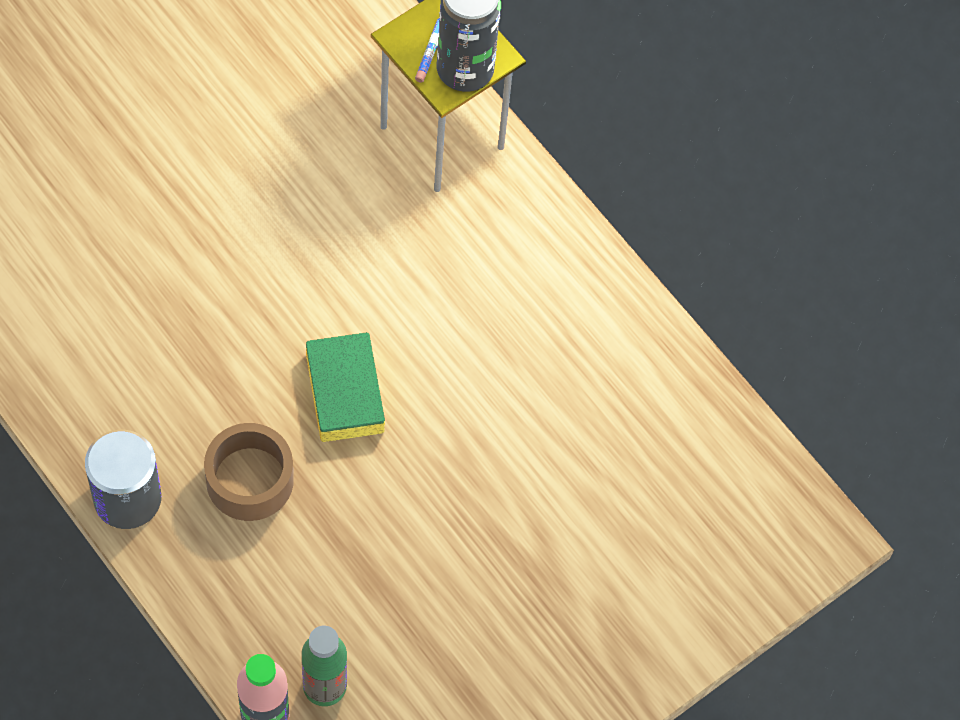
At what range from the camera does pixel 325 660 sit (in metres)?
2.627

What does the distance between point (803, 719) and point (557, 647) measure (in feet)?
3.077

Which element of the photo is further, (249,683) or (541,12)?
(541,12)

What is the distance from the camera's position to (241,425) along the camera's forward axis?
2.819 meters

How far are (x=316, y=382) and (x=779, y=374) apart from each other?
116.5cm

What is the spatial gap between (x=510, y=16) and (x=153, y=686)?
3.992 ft

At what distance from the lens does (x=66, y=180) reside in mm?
2990

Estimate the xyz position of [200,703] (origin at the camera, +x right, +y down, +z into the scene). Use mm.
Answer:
(-387, 476, 3588)

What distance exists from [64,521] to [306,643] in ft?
3.693

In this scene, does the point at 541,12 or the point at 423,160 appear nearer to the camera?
the point at 423,160

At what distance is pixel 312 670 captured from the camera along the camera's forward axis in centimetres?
264.3

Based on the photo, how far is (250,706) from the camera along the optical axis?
2628mm

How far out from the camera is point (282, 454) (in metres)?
2.807

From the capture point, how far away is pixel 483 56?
277.1cm

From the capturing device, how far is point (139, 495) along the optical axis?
2.736 meters

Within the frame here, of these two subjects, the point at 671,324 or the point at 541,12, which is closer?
the point at 671,324

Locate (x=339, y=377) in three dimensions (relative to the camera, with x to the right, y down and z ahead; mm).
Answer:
(-155, 19, 2863)
